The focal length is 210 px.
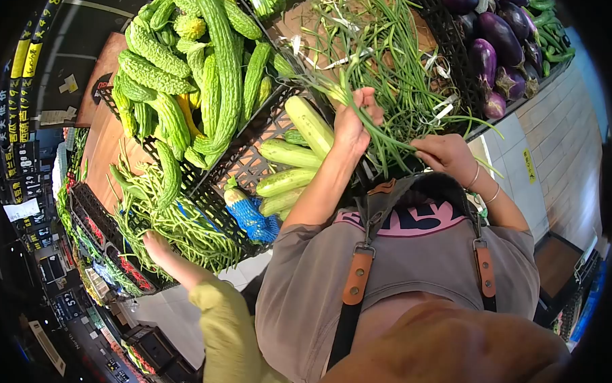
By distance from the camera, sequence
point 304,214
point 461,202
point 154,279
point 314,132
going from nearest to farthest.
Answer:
point 461,202, point 304,214, point 314,132, point 154,279

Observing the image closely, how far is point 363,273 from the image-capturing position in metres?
0.21

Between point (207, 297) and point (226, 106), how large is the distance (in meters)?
0.42

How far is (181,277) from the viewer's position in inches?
17.87

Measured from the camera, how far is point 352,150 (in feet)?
1.06

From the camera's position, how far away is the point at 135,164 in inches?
23.18

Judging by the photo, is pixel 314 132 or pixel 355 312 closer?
pixel 355 312

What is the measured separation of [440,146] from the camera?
0.27 metres

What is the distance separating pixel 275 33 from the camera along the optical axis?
39.3 cm

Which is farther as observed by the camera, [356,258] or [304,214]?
[304,214]

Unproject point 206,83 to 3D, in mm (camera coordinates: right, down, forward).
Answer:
(-192, -211, 332)

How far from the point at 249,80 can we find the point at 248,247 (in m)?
0.46

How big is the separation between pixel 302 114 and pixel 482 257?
1.361 ft

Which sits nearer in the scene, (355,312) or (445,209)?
(355,312)

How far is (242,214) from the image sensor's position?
1.862 feet

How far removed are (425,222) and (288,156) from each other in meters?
0.34

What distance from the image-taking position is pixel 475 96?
349 mm

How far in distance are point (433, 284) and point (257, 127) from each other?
1.667 ft

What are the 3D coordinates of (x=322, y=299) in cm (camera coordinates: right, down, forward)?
(1.8, 11.2, 19.5)

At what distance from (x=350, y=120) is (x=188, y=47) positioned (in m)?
0.36

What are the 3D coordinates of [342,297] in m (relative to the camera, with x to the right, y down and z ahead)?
(0.038, 0.108, 0.192)

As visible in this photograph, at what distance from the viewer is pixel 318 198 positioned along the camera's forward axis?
357mm

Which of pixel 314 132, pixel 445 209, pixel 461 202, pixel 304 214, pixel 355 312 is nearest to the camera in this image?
pixel 355 312
